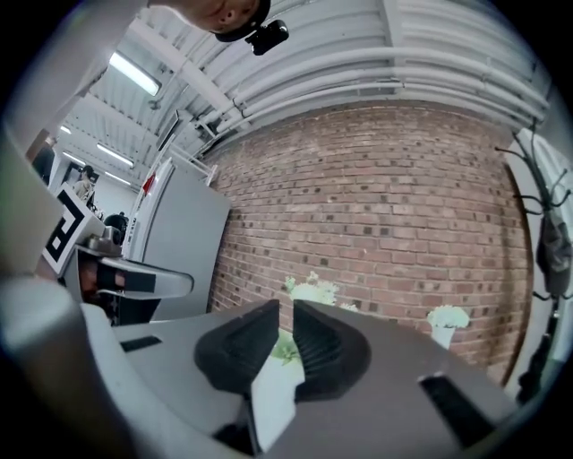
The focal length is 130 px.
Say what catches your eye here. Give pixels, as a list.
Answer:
- flowers (309,291)

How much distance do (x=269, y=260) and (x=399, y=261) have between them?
67.7 centimetres

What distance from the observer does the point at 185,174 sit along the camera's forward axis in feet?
2.17

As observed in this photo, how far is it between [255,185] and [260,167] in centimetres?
18.8

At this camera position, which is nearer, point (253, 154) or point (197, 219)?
point (197, 219)

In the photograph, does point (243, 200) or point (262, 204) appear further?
point (243, 200)

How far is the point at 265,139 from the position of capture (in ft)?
4.00

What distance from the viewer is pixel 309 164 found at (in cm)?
87.0

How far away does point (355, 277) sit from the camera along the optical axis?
56.2cm

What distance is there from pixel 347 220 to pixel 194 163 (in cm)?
171.9

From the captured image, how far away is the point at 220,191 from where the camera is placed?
128.0cm

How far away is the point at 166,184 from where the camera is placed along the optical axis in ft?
1.89

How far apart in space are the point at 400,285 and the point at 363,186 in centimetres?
52.4

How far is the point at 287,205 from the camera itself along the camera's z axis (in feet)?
2.78

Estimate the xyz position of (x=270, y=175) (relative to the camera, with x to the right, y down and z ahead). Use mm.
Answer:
(-129, -416, 1005)

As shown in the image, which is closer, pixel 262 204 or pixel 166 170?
pixel 166 170

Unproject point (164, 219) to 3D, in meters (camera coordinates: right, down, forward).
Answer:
(-0.674, -0.052, 0.586)

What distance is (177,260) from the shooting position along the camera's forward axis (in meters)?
0.67
